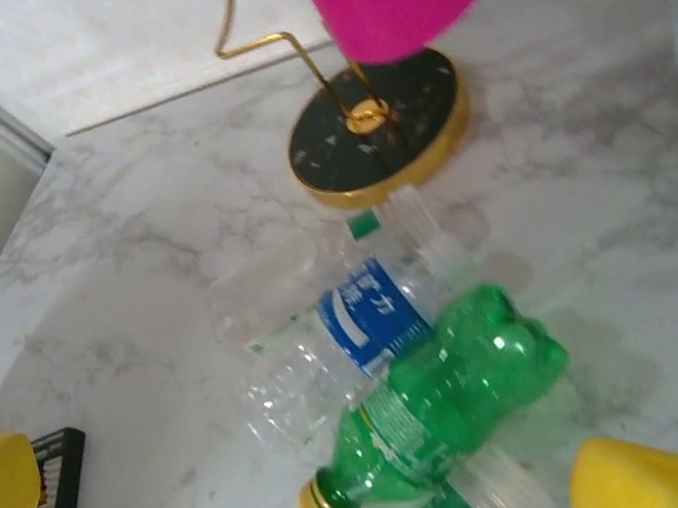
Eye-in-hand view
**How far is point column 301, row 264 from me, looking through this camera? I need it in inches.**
Maybe 13.8 inches.

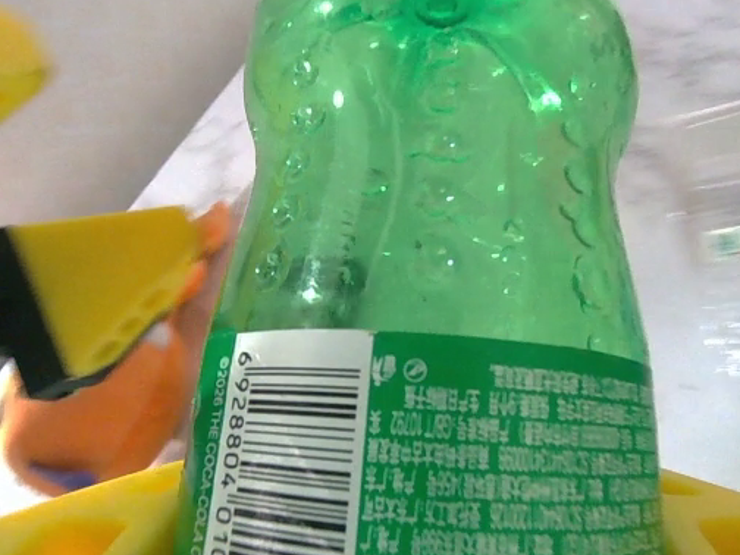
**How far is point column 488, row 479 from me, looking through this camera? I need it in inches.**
Maybe 2.1 inches.

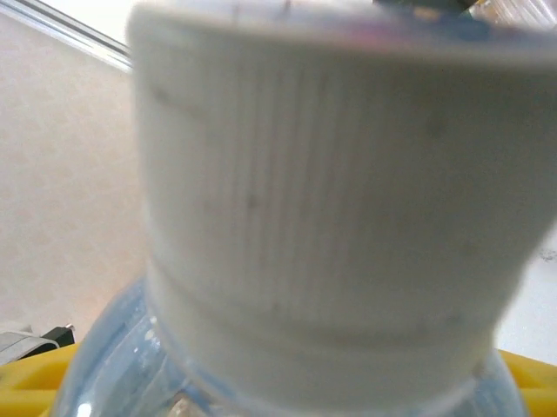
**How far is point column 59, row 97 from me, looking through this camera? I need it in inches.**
Maybe 26.3 inches.

